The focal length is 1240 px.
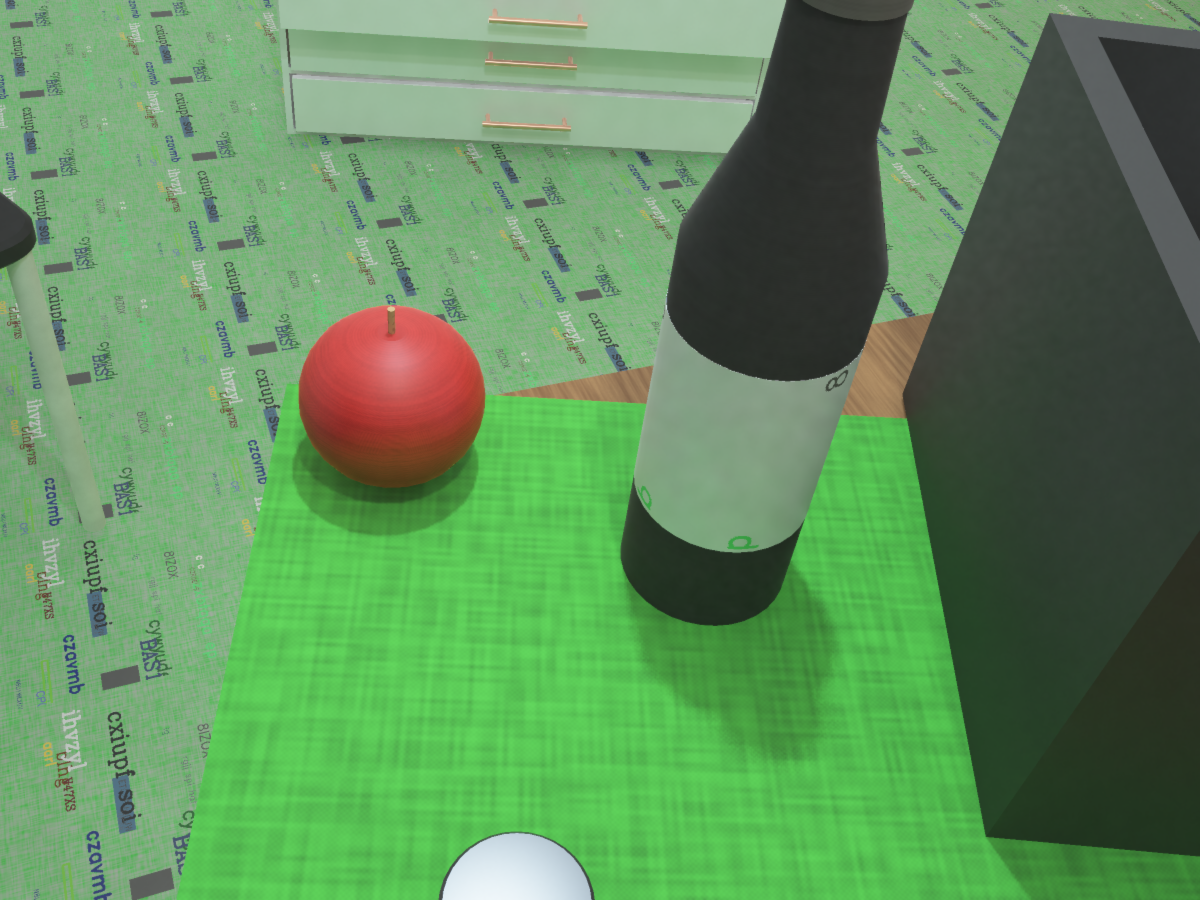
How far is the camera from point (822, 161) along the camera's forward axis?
1.015 ft

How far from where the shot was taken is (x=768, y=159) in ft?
1.030

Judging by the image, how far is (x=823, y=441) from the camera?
1.228 ft

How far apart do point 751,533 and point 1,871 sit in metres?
1.162

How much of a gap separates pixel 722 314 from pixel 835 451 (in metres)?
0.173

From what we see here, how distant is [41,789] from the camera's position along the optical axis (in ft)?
4.349

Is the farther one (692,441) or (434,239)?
(434,239)

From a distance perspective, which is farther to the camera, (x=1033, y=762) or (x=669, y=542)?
(x=669, y=542)

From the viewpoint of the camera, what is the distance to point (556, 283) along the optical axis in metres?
2.022

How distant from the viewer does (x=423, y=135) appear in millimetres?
2252

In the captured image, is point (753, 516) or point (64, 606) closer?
point (753, 516)

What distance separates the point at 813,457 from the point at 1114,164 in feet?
0.384

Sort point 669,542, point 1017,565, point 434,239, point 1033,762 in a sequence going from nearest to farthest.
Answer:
point 1033,762, point 1017,565, point 669,542, point 434,239

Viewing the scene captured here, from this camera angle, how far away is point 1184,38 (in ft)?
1.302

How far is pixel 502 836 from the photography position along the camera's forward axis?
297 mm

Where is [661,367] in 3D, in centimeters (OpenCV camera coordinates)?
(1.8, -2.5, 37.0)

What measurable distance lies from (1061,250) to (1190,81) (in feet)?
0.281

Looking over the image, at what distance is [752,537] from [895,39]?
0.162m

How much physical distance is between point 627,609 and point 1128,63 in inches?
9.54

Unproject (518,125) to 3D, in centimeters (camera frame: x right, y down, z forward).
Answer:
(-14.6, -58.1, 221.3)

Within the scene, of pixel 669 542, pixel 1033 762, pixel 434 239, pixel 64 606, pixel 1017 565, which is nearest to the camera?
pixel 1033 762

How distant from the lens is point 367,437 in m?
0.415

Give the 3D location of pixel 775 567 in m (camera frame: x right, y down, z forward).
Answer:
(0.059, 0.039, 0.414)
